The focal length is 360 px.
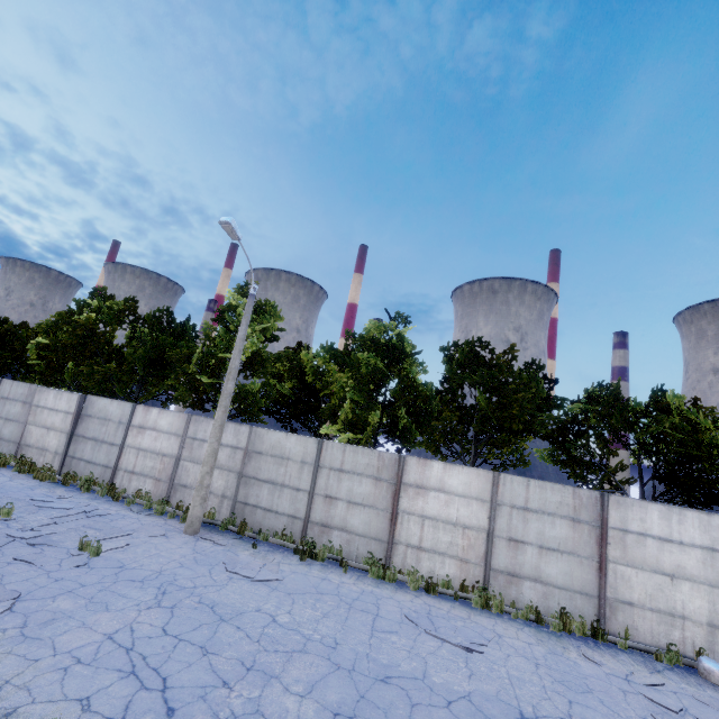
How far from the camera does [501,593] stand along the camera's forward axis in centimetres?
1027

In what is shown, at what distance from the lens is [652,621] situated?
31.7 feet

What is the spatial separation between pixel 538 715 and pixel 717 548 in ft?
24.6

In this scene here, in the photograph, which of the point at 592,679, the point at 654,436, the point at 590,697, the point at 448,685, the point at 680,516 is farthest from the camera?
the point at 654,436

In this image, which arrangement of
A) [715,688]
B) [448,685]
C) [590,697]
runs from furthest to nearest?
1. [715,688]
2. [590,697]
3. [448,685]

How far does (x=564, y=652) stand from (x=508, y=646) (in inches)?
57.9

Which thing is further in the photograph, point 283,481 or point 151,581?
point 283,481

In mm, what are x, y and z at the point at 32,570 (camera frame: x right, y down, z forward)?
(-7149, 4598, 7848)

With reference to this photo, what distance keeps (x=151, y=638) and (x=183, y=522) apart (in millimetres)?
7096

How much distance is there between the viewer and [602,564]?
10.2m

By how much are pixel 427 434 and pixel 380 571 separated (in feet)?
19.8

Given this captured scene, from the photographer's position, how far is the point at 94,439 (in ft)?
52.9

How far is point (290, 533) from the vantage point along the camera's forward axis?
1261 cm

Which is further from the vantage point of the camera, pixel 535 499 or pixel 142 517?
pixel 142 517

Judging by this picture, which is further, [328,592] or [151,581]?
[328,592]

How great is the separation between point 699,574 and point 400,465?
8.41m

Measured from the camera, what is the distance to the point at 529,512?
36.2 ft

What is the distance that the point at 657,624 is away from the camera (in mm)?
9617

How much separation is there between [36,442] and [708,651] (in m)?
25.6

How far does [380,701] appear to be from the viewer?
5797mm

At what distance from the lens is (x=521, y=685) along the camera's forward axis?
272 inches

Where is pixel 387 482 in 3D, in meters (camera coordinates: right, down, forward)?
(0.94, 4.19, 12.23)

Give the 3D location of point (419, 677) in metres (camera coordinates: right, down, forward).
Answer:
(1.10, 5.82, 6.57)
